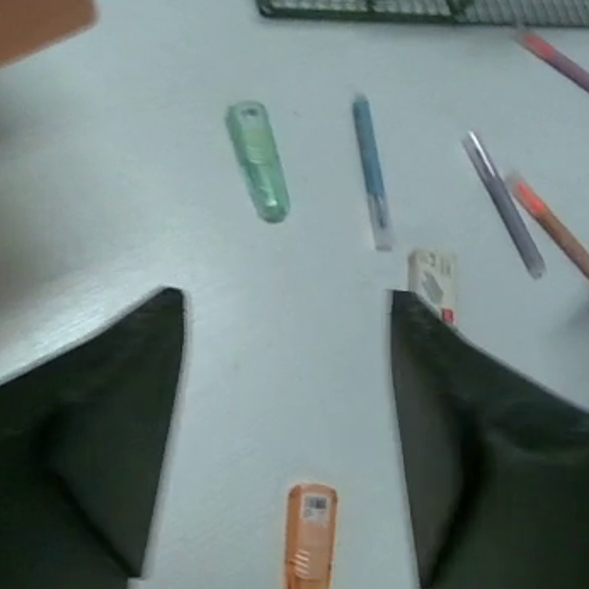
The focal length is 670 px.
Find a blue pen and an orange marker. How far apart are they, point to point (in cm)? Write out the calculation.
Blue pen: at (361, 111), depth ≈ 49.6 cm
Orange marker: at (528, 198), depth ≈ 51.4 cm
Offset in the image plane ≈ 14.5 cm
Depth offset = 51.4 − 49.6 = 1.8 cm
Distance = √(offset in the image plane² + depth offset²) = √(14.5² + 1.8²) = 14.6 cm
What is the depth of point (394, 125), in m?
0.509
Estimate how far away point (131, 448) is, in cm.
10.2
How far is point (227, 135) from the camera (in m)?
0.460
